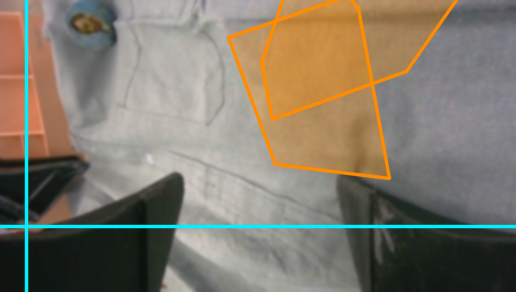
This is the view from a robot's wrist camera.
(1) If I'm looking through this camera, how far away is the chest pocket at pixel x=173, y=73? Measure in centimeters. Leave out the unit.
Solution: 22.7
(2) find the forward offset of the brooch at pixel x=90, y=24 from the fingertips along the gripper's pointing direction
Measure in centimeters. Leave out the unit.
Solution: 16.8
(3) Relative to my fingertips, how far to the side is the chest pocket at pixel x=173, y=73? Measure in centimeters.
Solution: 7.5 left
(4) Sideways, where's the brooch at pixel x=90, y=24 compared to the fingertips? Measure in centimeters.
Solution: 16.3 left
